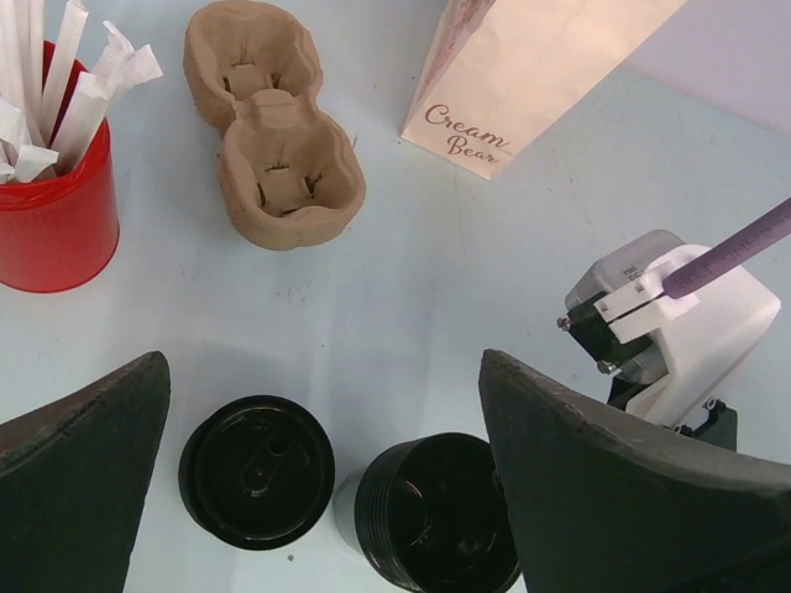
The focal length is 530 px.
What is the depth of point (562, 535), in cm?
9.7
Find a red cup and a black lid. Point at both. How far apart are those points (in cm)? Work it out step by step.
Red cup: pixel (36, 227), depth: about 30.7 cm
Black lid: pixel (258, 454), depth: about 33.6 cm
Gap across the image: about 18.8 cm
Depth gap = 33.6 - 30.7 = 2.9 cm
Straight-line distance = sqrt(gap across the image^2 + depth gap^2) = sqrt(18.8^2 + 2.9^2) = 19.0 cm
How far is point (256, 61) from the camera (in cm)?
48.3
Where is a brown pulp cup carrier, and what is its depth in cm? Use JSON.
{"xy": [292, 179], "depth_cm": 45.7}
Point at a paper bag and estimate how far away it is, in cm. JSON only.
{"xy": [524, 52], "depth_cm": 43.5}
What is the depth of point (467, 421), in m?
0.47
